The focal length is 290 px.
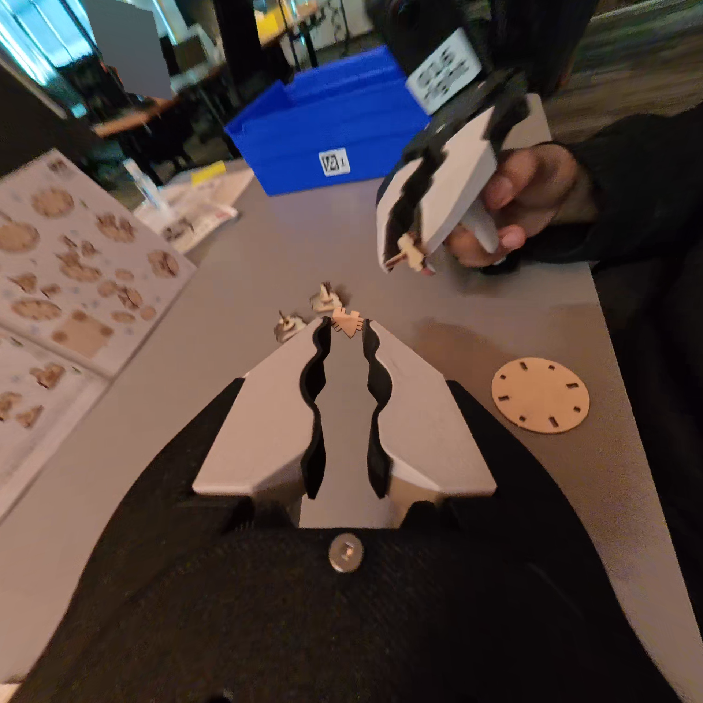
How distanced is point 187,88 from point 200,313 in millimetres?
2267

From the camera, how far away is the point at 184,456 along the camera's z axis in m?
0.070

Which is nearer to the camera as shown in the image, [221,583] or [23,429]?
[221,583]

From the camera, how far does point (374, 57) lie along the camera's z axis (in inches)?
18.27

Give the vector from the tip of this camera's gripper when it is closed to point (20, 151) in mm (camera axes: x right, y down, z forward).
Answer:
(-335, -188, 146)

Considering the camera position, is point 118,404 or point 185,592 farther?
point 118,404

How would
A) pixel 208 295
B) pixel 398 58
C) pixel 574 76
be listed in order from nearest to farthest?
pixel 398 58 < pixel 208 295 < pixel 574 76

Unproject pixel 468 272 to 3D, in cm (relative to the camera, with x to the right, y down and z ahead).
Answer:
(10.6, -7.2, 26.9)

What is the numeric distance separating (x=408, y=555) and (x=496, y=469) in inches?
1.23

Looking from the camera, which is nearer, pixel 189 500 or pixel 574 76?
pixel 189 500

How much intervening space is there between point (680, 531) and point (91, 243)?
51.8 cm

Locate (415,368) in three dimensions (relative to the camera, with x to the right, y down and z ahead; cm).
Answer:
(2.2, 0.6, 10.0)

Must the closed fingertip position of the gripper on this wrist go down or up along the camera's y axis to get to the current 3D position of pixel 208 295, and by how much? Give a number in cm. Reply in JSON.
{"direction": "up", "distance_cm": 5.4}

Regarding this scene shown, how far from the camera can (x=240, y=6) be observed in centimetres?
167.5

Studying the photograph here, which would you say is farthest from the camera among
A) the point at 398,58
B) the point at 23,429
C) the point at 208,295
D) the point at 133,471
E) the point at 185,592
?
the point at 208,295

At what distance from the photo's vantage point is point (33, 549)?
0.220 meters

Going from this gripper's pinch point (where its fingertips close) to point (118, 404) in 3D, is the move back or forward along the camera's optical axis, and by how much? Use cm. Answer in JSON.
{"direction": "forward", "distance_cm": 13.7}

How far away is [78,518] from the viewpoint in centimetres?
22.6

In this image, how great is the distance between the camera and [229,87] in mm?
2243

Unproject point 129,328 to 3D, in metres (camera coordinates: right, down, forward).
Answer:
(-0.250, -0.026, 0.332)

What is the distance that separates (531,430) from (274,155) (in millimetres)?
469

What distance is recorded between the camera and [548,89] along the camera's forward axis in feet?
6.173

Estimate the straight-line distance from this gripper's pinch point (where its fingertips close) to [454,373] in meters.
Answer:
0.101

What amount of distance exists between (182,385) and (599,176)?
0.370 meters

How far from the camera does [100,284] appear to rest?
320 mm

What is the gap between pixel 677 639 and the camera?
0.118 meters

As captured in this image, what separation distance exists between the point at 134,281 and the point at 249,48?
2.363 m
